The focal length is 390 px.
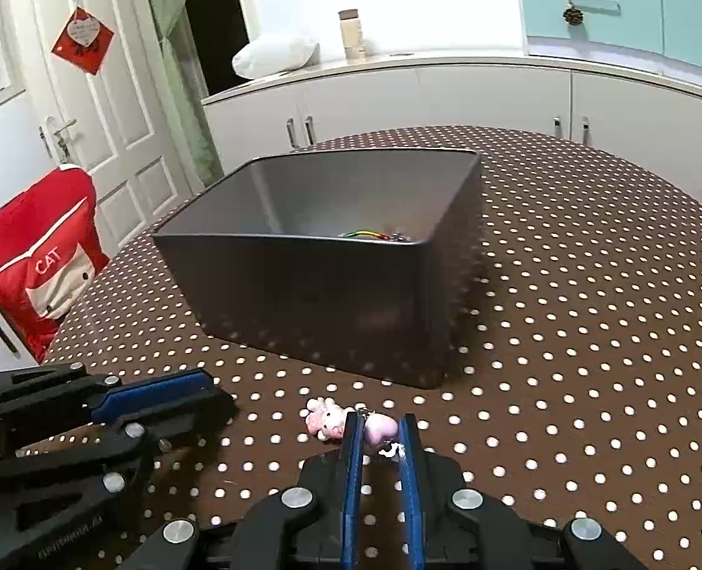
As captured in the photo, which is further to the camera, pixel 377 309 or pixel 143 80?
pixel 143 80

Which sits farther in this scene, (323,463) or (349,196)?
(349,196)

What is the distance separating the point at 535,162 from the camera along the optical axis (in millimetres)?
323

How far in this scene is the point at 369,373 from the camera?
0.529 ft

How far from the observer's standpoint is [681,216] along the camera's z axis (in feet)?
0.711

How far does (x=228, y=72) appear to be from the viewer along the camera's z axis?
2093 mm

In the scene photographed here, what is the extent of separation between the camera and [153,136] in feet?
6.234

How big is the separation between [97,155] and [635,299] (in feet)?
6.796

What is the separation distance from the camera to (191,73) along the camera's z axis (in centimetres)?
210.6

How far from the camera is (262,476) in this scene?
13.3 centimetres

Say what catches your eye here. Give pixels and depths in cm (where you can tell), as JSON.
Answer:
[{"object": "pink bunny", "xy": [325, 420], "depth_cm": 13.3}, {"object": "door", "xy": [87, 86]}, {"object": "pale pink heart", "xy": [378, 429], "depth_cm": 11.3}]

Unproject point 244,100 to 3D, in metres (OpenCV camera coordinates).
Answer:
(-0.350, -0.603, 1.120)

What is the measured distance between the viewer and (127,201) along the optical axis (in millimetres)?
1767

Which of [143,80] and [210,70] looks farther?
[210,70]

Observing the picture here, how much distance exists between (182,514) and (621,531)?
164mm

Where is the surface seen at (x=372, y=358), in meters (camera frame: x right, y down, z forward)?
(0.009, 0.029, 0.154)

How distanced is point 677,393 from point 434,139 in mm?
373

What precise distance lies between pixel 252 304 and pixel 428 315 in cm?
8.0
